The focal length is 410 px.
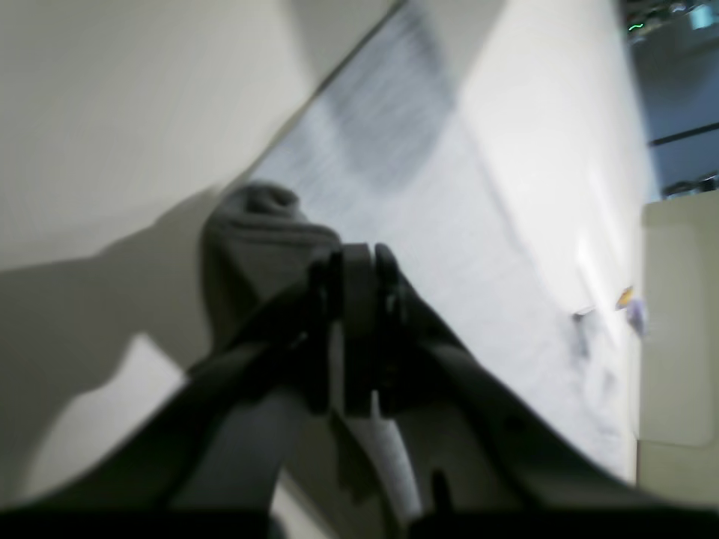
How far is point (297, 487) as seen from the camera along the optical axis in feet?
0.627

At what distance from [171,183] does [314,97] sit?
108 mm

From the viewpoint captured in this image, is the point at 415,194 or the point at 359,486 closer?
the point at 359,486

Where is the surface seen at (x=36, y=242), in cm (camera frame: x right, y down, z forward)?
(-11.3, -1.0, 13.8)

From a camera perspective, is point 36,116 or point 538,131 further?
point 538,131

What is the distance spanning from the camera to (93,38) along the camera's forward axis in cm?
15.9

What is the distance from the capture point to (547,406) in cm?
41.3

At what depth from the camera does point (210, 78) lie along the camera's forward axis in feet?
0.634

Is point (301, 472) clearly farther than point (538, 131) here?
No

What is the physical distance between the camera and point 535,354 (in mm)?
407

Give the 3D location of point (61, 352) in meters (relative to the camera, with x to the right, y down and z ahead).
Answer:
(-0.104, 0.029, 0.138)

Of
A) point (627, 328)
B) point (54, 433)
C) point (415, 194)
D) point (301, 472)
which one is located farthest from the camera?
point (627, 328)

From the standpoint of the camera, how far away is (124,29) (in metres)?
0.168

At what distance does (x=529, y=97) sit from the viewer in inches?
20.34

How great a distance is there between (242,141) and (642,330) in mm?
854

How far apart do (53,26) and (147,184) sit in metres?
0.066

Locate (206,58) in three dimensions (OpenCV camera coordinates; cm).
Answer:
(-7.3, -10.1, 19.3)

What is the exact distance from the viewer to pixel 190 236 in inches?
6.94

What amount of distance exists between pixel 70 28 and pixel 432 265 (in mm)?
240

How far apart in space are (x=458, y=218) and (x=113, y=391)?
0.900ft

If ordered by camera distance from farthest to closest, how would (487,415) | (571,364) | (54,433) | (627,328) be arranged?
1. (627,328)
2. (571,364)
3. (54,433)
4. (487,415)

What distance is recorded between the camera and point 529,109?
0.510 metres

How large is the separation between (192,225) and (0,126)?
0.072 m
